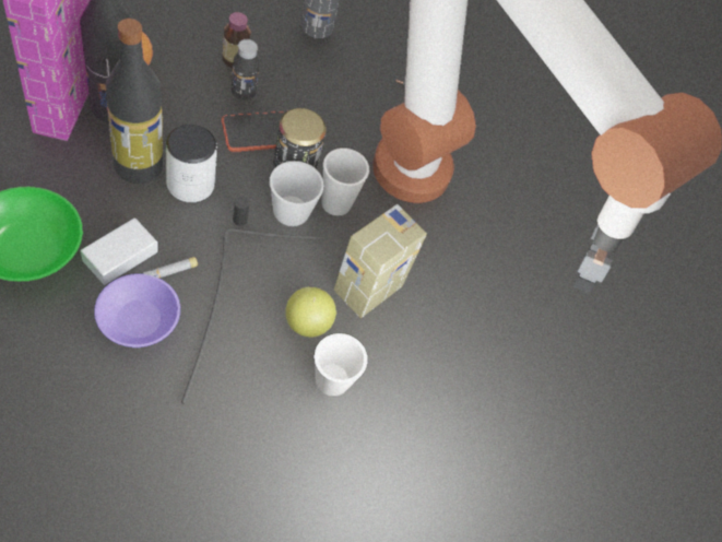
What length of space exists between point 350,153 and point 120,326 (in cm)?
43.8

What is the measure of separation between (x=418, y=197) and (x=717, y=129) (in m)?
0.550

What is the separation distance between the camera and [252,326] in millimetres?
1286

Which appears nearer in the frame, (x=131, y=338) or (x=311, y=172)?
(x=131, y=338)

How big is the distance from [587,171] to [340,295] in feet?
1.817

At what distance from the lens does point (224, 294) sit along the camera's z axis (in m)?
1.304

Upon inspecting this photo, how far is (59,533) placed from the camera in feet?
3.594

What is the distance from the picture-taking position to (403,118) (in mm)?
1327

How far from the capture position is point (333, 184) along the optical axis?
1329mm

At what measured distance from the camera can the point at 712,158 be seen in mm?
1013

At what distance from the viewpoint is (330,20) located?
1.566 metres

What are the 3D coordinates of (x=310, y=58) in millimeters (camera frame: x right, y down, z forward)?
(-92, -390, 1575)

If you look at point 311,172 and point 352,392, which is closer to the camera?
point 352,392

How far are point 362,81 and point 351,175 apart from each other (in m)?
0.261

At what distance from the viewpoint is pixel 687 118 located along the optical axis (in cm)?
98.4

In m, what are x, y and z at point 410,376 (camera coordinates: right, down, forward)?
(0.074, 0.160, 1.291)

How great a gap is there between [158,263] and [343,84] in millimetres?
495

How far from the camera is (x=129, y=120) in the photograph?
4.069 ft

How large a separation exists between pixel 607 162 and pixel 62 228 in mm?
795

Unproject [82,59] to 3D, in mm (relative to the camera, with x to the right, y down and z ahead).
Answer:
(-437, -332, 1365)
